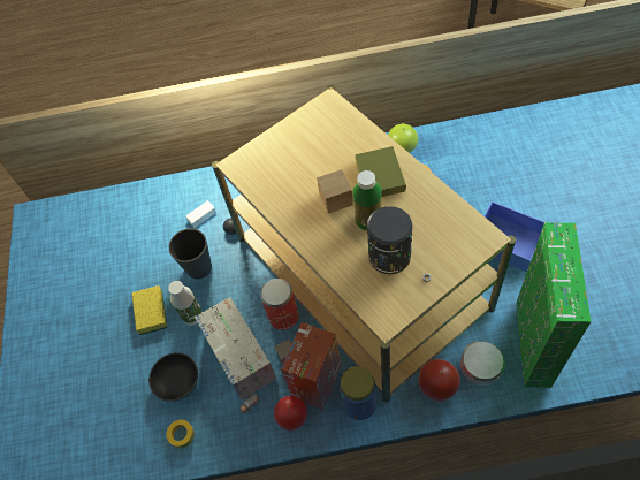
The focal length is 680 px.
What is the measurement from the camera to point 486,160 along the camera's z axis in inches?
64.91

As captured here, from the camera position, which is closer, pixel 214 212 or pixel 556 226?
pixel 556 226

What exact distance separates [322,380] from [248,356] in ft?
0.541

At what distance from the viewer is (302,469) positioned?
7.278 feet

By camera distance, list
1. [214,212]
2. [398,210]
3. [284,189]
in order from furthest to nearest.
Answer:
[214,212], [284,189], [398,210]

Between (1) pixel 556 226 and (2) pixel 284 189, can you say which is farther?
(2) pixel 284 189

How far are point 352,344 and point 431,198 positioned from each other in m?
0.360

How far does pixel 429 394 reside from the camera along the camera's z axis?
1.320m

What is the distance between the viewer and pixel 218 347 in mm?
1363

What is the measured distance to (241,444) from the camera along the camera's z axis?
1352 mm

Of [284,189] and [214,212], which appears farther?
[214,212]

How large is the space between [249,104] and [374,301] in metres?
0.723

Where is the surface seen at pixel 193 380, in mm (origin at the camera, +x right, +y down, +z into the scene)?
(-260, 290, 1417)

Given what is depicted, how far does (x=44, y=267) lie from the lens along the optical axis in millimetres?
1605

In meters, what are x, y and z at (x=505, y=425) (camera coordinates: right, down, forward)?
(0.603, 0.601, 2.232)

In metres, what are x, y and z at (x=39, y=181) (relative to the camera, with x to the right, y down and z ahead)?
(-0.735, -0.154, 1.786)

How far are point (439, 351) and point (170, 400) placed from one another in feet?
1.809

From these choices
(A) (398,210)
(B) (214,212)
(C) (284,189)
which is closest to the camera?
(A) (398,210)

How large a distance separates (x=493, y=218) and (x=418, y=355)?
382 millimetres

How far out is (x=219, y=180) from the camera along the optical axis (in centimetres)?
138.1

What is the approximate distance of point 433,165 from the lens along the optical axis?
1.656m

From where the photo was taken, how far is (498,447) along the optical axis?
219.9cm

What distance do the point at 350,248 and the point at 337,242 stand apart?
1.03 inches
